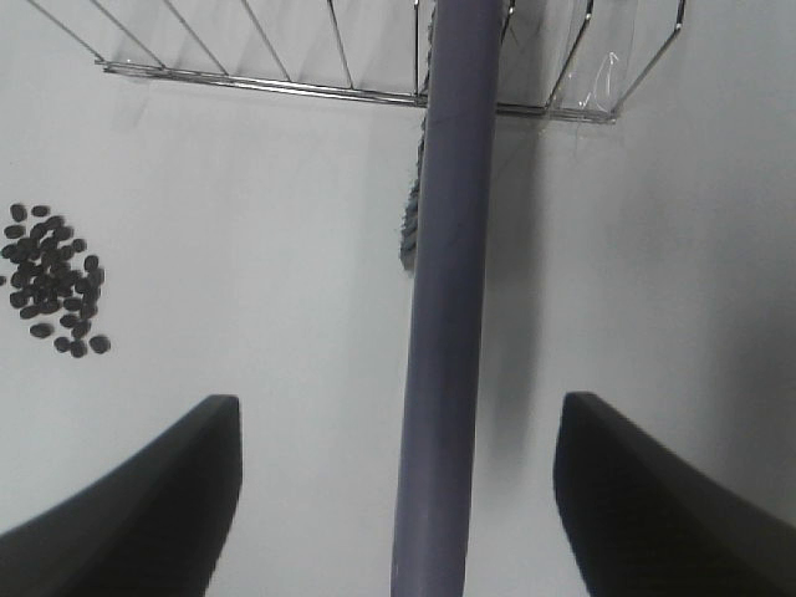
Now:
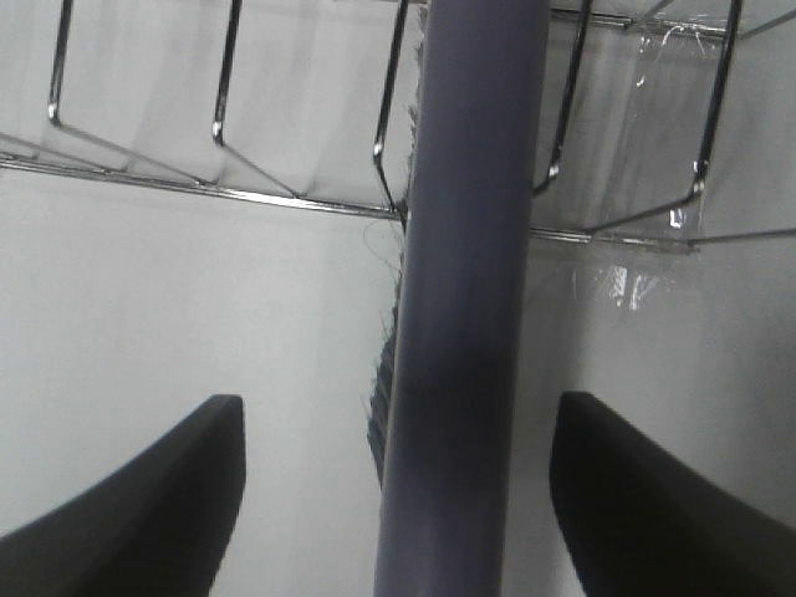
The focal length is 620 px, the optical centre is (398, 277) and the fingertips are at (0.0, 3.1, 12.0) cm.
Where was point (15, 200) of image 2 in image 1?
[157, 107]
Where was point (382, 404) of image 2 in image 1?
[409, 234]
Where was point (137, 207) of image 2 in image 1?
[240, 102]
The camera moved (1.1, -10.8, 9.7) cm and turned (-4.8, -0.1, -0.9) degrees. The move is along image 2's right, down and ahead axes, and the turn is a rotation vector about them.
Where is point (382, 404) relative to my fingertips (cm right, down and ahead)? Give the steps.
In image 1: (409, 234)
Lens distortion: small
Without the rotation = (409, 234) rotated by (4.8, 0.1, 0.9) degrees = (411, 182)
Disparity in y = 182 − 404 = -222 px
Pixels from centre = 182 − 277 = -95 px
Depth = (focal length × move down − pixels from centre × move ahead) / disparity = (620 × (-10.8) − (-95) × 9.7) / (-222) = (-6696 − (-921.5)) / (-222) = -5774.5 / (-222) = 26.0 cm
Right of the camera = (x − centre x) × depth / focal length = (382 − 398) × 26.0 / 620 = -0.7 cm
Down from the camera = (y − centre y) × depth / focal length = (404 − 277) × 26.0 / 620 = 5.3 cm
From the fingertips = (right, down, depth) − fingertips = (-0.7, 5.3, 26.0) − (0.0, 3.1, 12.0) = (-0.7, 2.2, 14.0) cm
Between the fingers? no
